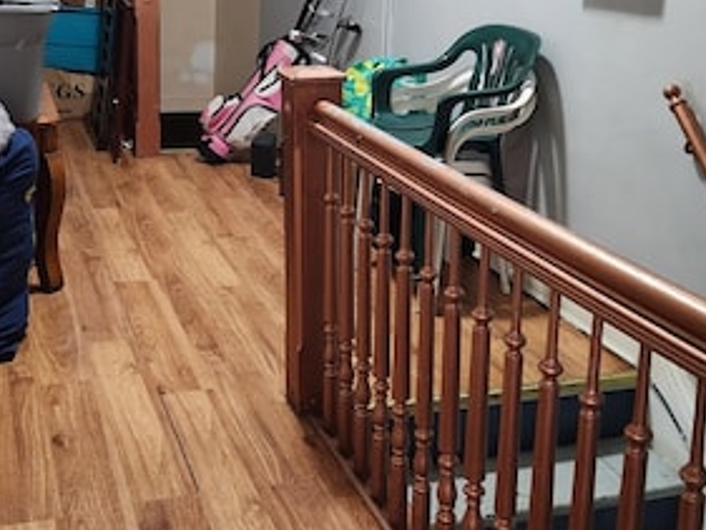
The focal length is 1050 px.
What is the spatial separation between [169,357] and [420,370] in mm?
1216

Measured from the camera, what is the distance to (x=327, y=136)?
2.40m

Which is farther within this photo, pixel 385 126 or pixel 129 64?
pixel 129 64

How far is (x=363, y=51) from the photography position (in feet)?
15.9

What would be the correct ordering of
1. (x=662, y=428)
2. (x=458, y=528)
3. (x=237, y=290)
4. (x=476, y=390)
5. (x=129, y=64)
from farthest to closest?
1. (x=129, y=64)
2. (x=237, y=290)
3. (x=662, y=428)
4. (x=458, y=528)
5. (x=476, y=390)

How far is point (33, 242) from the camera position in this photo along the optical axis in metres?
3.22

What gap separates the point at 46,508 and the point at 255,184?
2.73 meters

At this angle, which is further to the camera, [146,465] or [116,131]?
[116,131]

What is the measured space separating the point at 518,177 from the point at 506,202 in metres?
1.98

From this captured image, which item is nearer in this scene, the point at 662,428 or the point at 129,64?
the point at 662,428

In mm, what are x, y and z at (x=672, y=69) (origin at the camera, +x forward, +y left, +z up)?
(2799, -860, 529)

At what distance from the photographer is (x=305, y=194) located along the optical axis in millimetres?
2540

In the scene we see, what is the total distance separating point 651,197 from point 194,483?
1453mm

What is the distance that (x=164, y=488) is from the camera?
2.47m

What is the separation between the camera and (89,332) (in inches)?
129

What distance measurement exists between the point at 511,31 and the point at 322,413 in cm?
151

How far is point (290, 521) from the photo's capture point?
236 centimetres

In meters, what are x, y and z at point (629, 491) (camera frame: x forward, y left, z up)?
(1.50, -0.38, -0.31)

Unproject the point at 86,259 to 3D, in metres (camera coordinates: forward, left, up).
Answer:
(3.87, 0.97, 0.02)

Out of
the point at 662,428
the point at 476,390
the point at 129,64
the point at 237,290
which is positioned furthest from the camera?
the point at 129,64

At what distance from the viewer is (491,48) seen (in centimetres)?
360

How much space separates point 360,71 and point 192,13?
12.6ft

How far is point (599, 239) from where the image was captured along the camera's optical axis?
10.4 ft
